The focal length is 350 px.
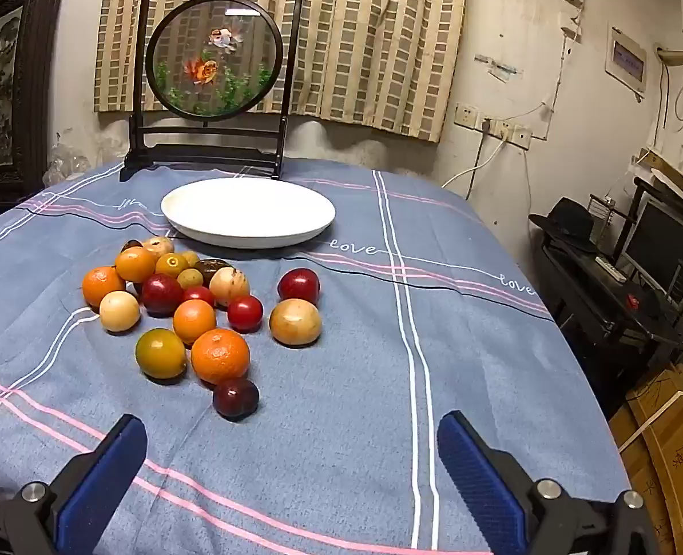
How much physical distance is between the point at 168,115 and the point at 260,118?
0.420m

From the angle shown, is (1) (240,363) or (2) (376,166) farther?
(2) (376,166)

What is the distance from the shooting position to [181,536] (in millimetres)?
132

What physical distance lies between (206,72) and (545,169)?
4.379 ft

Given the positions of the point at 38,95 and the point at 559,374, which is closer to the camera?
the point at 559,374

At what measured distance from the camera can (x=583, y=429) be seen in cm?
26.3

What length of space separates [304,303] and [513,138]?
134.9 cm

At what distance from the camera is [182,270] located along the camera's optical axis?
33.1 centimetres

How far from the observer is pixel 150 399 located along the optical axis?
211 mm

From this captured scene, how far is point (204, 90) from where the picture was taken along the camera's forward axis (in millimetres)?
642

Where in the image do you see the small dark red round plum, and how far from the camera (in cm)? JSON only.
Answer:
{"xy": [235, 398], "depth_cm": 21.7}

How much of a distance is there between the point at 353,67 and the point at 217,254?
1.020 metres

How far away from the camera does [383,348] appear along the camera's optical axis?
1.025 ft

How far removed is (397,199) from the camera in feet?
2.278

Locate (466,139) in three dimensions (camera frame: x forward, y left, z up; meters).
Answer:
(1.276, -0.510, 0.555)

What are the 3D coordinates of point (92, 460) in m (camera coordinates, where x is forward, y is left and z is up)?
(0.063, 0.061, -0.045)

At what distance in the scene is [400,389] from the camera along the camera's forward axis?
0.271m
